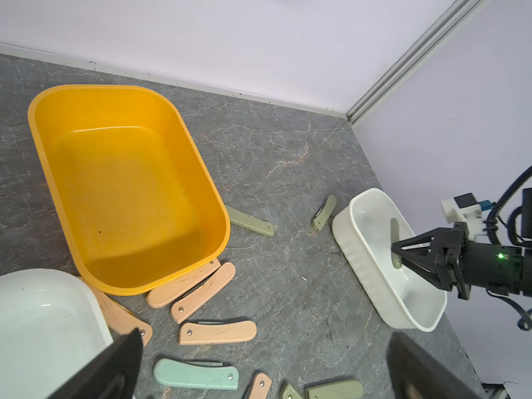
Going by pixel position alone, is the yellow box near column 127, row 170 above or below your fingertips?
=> Above.
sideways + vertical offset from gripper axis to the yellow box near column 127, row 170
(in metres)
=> 0.180 m left and 0.030 m down.
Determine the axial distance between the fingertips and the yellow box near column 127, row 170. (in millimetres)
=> 272 mm.
